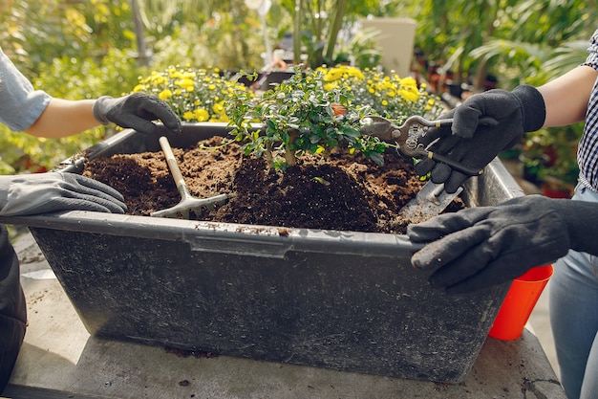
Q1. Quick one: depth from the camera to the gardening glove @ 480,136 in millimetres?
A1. 659

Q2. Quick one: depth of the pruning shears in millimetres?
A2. 666

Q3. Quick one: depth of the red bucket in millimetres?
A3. 628

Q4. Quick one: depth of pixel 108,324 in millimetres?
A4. 632

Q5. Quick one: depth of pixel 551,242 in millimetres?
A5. 469

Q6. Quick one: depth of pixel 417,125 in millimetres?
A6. 666

